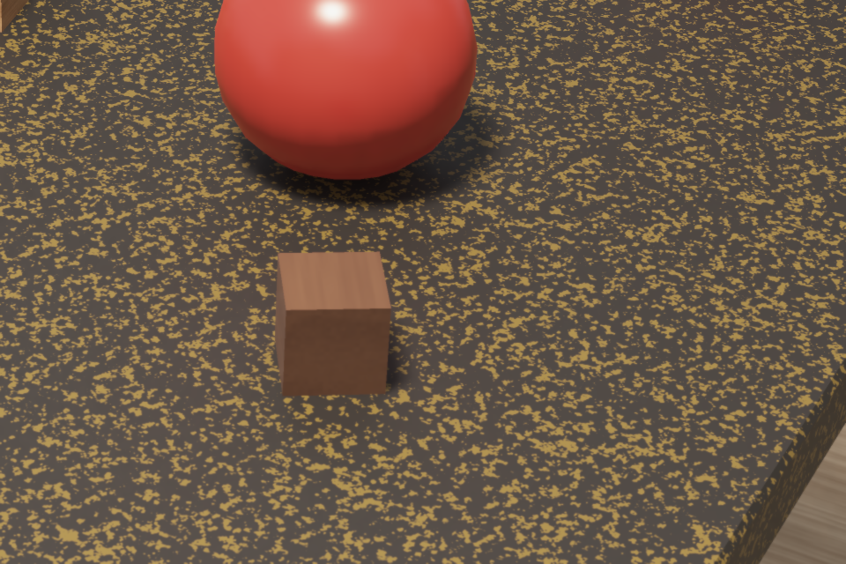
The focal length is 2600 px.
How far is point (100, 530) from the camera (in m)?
0.68
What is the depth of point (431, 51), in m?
0.80
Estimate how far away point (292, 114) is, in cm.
79.8
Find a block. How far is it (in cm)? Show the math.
Pixel: (331, 323)
Opposite edges: (331, 252), (334, 394)
Size in the image = sqrt((334 - 331)^2 + (394 - 252)^2) = 142 px
Real size ≈ 4.1 cm
Depth = focal length * real size / size in the image = 2600 * 4.1 / 142 = 75.1 cm
